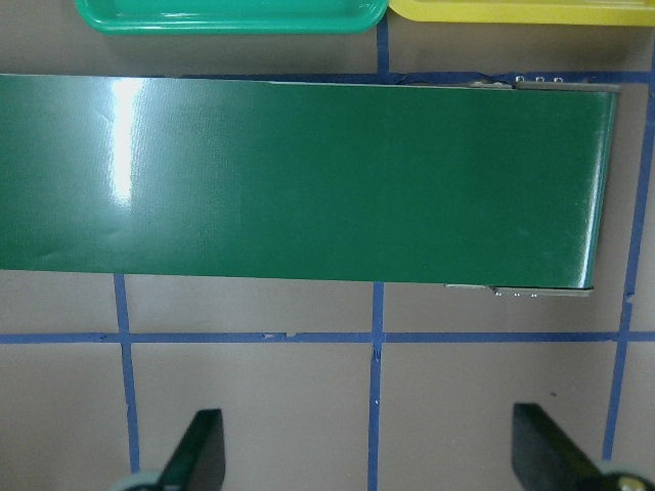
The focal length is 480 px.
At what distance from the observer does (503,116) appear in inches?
13.86

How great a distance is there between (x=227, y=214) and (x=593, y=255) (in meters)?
0.288

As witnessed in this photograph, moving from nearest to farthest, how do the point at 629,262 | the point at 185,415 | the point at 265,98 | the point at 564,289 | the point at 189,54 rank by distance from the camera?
the point at 265,98
the point at 564,289
the point at 189,54
the point at 629,262
the point at 185,415

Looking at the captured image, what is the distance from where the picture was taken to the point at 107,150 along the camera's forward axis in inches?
14.26

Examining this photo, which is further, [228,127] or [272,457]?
[272,457]

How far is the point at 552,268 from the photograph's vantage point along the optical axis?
374 millimetres

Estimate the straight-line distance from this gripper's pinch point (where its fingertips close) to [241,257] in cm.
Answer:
23.5

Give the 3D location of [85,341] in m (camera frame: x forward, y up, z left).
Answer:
(0.466, -0.094, 0.239)

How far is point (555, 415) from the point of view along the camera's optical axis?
0.479m

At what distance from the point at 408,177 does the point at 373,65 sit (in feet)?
0.377

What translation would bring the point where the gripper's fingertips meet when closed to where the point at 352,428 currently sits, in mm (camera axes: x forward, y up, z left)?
(323, -128, -11)

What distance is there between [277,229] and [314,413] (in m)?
0.214

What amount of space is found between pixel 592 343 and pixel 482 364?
10.7cm

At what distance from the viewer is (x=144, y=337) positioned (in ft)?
1.523

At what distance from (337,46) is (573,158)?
0.693 feet

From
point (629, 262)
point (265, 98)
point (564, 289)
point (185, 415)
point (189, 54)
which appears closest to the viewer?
point (265, 98)

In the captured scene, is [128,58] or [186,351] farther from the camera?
[186,351]

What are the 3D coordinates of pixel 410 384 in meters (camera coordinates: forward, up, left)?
(0.472, -0.137, -0.081)

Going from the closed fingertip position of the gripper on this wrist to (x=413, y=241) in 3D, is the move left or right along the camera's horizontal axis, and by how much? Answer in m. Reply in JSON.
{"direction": "right", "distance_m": 0.054}

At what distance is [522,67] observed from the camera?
1.339ft

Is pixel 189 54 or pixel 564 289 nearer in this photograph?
pixel 564 289

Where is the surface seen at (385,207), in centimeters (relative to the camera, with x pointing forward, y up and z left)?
(36.7, 3.0, -4.3)

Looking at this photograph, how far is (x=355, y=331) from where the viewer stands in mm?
461

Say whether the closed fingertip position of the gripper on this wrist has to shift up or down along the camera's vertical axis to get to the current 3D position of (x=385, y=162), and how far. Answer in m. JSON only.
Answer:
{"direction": "up", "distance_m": 0.121}

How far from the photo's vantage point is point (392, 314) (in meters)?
0.457

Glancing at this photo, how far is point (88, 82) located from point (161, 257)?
14.0cm

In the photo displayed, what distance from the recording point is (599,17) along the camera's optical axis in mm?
371
